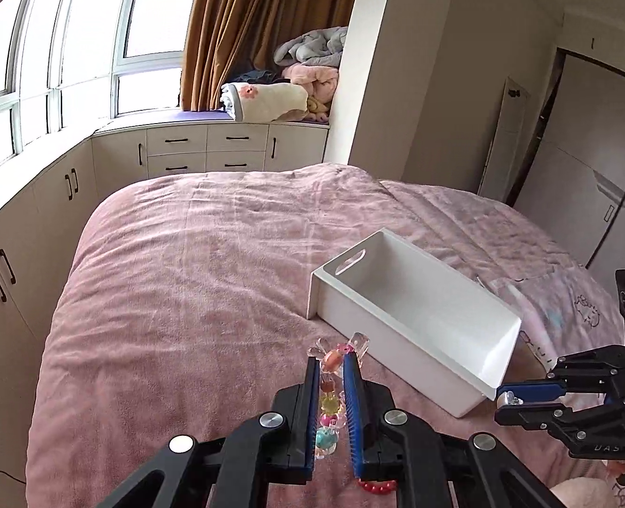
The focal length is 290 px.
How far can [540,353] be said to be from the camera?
15.79 inches

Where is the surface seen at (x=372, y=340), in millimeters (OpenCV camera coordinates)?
(82, 118, 381)

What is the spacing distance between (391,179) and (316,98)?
2.246ft

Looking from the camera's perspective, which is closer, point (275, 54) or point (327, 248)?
point (327, 248)

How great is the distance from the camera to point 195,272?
46.9 centimetres

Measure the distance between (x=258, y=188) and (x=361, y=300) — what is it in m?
0.49

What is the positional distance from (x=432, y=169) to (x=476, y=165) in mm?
450

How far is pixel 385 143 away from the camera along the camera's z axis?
4.888ft

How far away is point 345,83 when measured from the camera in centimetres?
144.5

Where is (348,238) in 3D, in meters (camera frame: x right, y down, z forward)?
(0.077, -0.034, 0.620)

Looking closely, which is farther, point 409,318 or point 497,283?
point 497,283

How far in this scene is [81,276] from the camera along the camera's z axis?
16.32 inches

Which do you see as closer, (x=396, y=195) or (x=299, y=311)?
(x=299, y=311)

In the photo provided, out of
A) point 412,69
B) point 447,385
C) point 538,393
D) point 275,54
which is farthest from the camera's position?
point 275,54

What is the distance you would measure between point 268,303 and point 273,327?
0.154ft

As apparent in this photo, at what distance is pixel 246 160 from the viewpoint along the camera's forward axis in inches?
64.28

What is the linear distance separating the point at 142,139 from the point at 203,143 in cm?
36.7

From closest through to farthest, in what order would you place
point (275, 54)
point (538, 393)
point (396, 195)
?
point (538, 393)
point (396, 195)
point (275, 54)

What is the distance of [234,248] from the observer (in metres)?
0.53

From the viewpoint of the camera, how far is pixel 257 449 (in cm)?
6.1

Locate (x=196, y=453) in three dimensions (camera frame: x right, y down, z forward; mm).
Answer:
(-32, 51, 58)

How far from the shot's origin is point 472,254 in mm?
670

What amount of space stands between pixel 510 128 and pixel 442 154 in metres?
0.75
